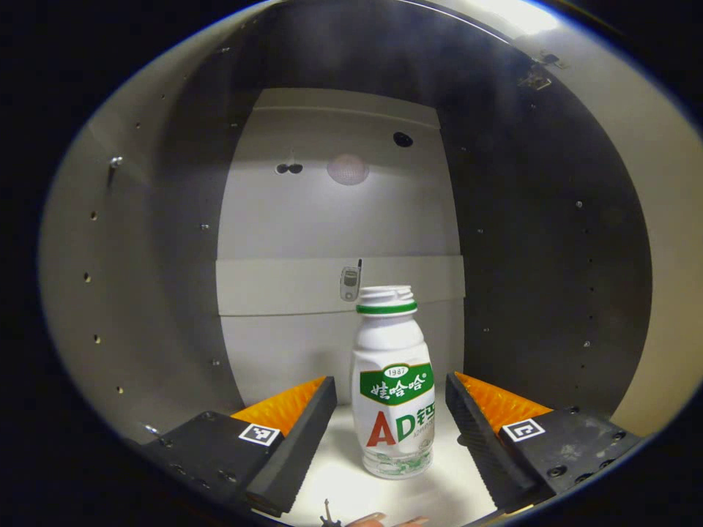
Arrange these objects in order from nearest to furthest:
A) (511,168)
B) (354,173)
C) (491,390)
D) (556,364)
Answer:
(491,390) < (556,364) < (511,168) < (354,173)

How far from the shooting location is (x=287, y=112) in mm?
299

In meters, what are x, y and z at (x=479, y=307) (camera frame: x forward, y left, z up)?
(0.296, -0.182, -0.073)

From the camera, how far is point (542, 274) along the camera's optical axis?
190 mm

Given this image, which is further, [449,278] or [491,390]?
[449,278]

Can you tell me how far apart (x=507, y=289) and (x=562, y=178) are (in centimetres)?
16.9

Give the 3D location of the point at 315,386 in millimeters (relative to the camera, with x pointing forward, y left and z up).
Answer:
(135, 27, -92)

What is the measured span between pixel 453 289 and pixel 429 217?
13.1cm

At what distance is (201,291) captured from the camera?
20.4cm

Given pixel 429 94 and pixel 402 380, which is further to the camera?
pixel 429 94

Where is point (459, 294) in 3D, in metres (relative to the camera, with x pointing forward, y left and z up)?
(0.327, -0.164, -0.054)

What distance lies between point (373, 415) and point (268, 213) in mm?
270

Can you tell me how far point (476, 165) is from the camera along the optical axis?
0.281 meters

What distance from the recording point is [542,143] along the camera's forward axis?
0.161 meters

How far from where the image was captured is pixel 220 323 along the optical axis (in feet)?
0.815

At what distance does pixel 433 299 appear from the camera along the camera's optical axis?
12.52 inches

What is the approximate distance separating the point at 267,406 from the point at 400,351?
86mm

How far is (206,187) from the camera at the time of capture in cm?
20.8

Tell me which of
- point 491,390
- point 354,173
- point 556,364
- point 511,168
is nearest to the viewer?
point 491,390

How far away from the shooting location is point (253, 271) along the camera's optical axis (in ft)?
0.887

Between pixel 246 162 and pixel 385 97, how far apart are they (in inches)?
11.50

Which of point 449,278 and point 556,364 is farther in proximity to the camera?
point 449,278

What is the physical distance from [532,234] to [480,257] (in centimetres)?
9.6
